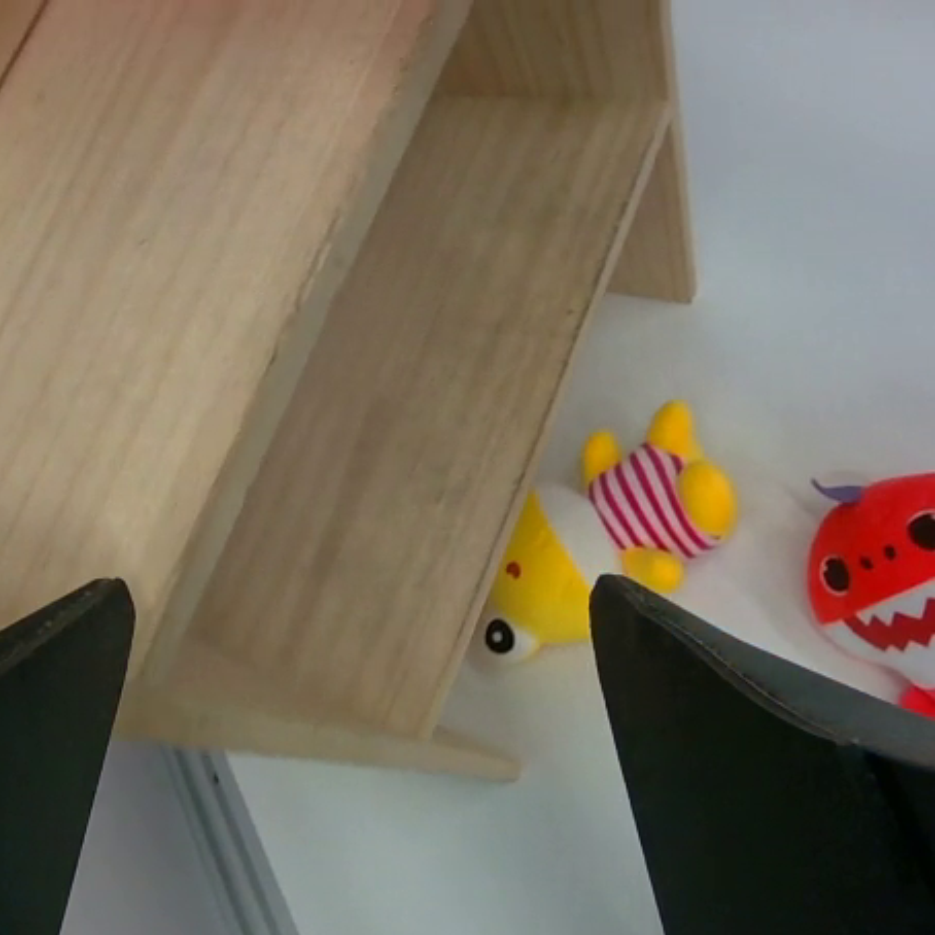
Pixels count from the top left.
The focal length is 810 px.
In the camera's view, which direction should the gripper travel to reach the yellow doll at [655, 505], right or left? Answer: right
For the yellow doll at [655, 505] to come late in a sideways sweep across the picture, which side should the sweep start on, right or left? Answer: left
